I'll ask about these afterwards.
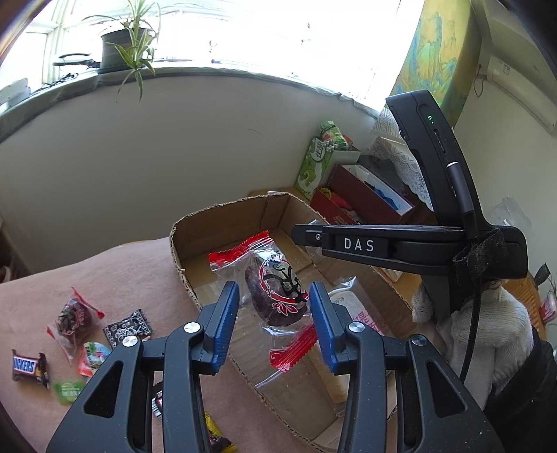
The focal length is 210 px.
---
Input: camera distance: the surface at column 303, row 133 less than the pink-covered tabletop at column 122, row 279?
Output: no
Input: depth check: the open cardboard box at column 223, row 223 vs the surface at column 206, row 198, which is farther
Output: the surface at column 206, row 198
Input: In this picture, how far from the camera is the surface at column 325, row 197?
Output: 77.0 centimetres
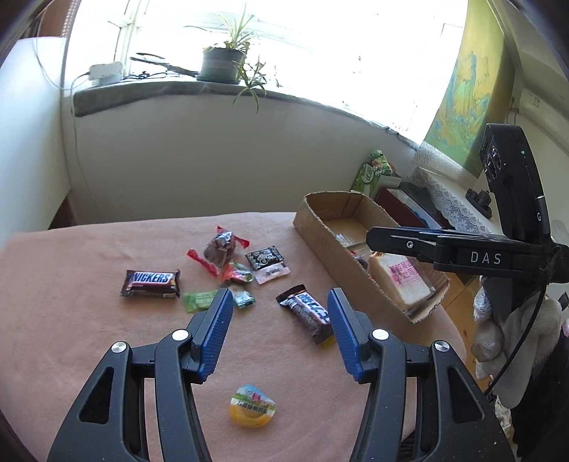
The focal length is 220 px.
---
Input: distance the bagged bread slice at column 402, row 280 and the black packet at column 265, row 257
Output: 21.1 centimetres
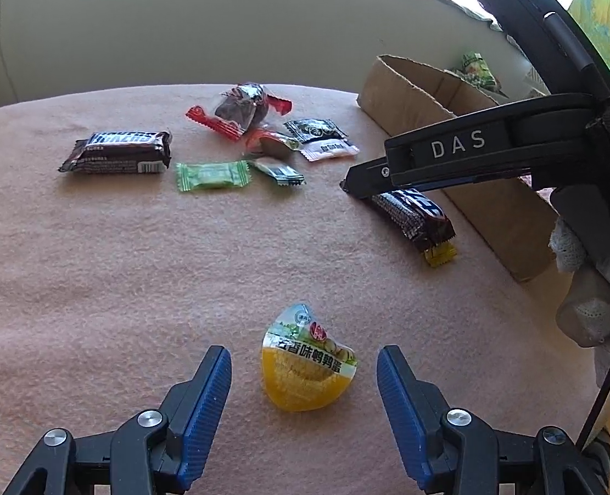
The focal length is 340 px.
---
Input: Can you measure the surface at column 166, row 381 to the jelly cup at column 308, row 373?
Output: 5.9 centimetres
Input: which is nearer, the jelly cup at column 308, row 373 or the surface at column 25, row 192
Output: the jelly cup at column 308, row 373
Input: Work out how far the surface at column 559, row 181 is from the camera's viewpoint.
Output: 10.9 centimetres
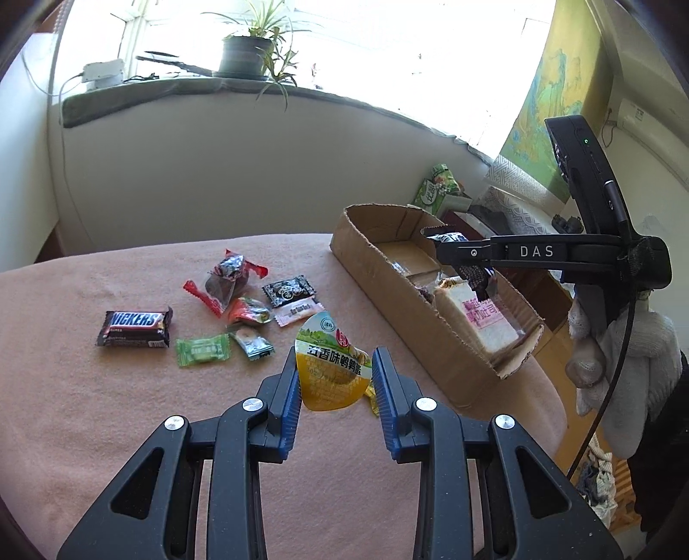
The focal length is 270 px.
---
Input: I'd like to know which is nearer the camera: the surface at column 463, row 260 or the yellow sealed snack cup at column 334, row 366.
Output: the yellow sealed snack cup at column 334, row 366
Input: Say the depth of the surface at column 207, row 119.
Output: 46.3 centimetres
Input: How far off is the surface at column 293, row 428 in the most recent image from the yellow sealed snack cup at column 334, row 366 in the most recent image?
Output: 3.5 centimetres
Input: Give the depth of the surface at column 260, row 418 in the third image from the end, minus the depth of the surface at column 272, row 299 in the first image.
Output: 4.1 centimetres
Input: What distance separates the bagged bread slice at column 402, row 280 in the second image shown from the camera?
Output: 29.3 centimetres
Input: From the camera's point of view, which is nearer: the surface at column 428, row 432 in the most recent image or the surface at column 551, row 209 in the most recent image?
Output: the surface at column 428, row 432 in the most recent image
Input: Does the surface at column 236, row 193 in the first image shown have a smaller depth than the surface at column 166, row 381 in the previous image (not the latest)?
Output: no
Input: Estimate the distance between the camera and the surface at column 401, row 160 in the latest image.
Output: 79.0 centimetres
